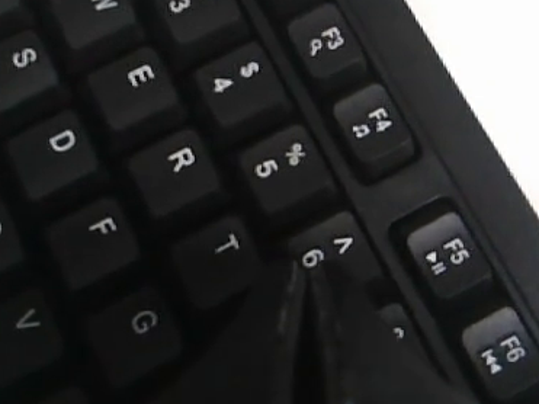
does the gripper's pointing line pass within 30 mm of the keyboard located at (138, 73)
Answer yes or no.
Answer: No
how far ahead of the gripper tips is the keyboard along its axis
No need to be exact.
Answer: About 38 mm
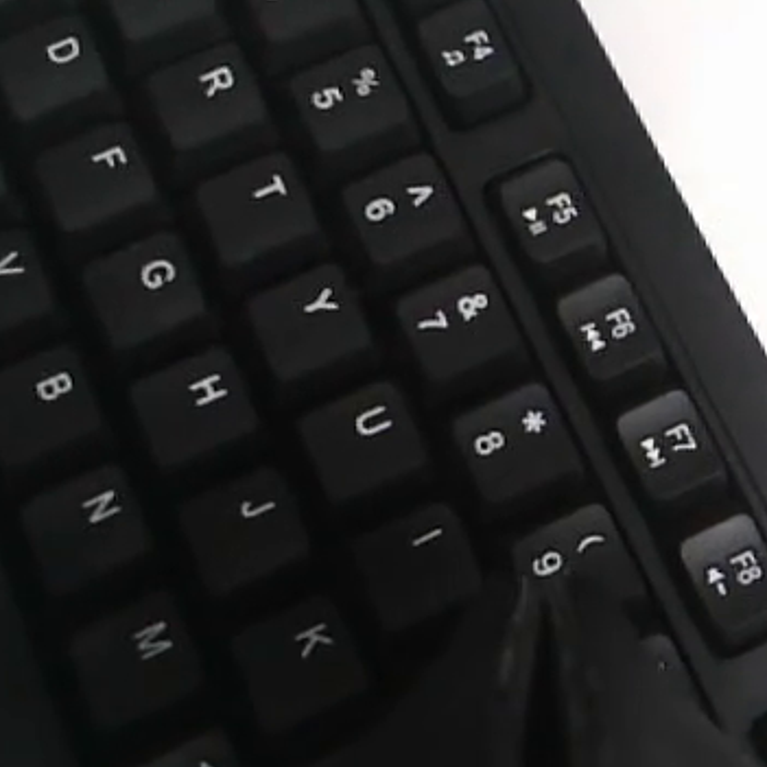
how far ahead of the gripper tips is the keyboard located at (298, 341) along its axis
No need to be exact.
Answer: About 45 mm
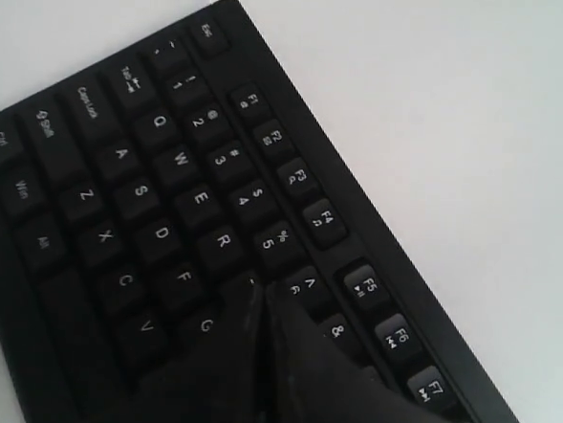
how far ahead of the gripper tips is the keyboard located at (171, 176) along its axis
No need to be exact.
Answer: About 75 mm
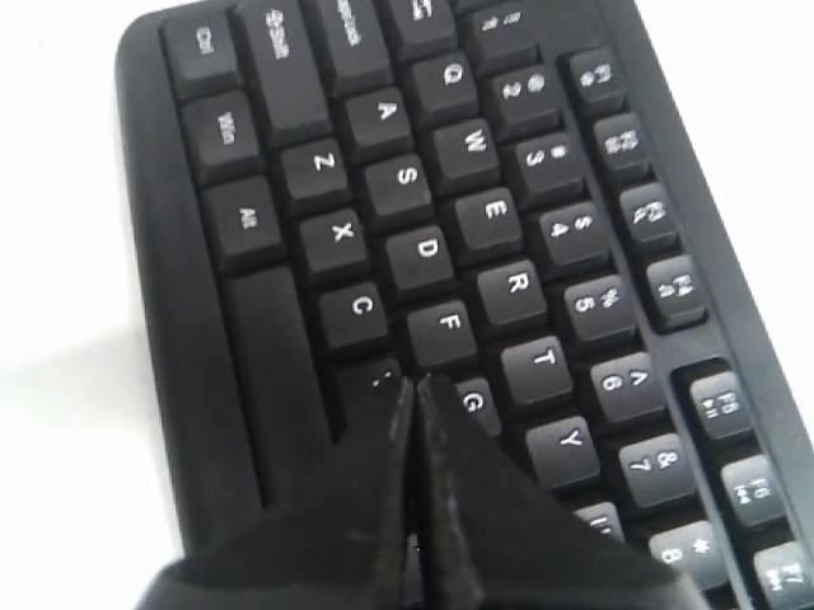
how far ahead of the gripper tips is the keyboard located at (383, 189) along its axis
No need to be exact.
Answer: About 53 mm
